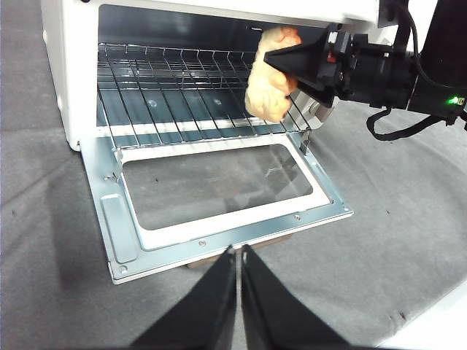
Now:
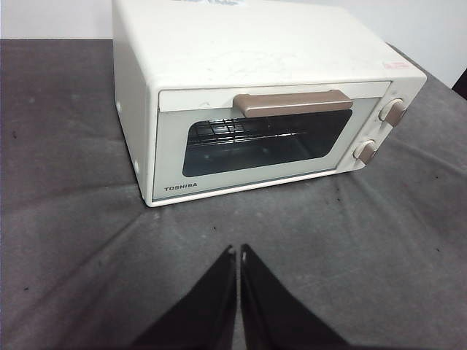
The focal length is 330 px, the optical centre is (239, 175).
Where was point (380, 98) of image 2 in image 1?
hidden
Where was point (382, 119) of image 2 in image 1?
hidden
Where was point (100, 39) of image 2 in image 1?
out of view
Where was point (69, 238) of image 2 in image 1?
out of view
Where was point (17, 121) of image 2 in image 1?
out of view
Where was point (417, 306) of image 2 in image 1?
[365, 265]
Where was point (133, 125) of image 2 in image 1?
[57, 51]
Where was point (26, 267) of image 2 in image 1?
out of view
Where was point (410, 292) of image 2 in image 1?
[358, 251]
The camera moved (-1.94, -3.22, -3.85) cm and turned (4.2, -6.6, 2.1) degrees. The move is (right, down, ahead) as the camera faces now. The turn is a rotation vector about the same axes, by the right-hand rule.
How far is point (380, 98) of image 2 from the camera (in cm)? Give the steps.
In image 1: hidden, so can't triangulate
Depth by eye: about 41.9 cm
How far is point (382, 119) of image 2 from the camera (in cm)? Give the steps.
In image 1: hidden, so can't triangulate
Depth by eye: about 44.6 cm
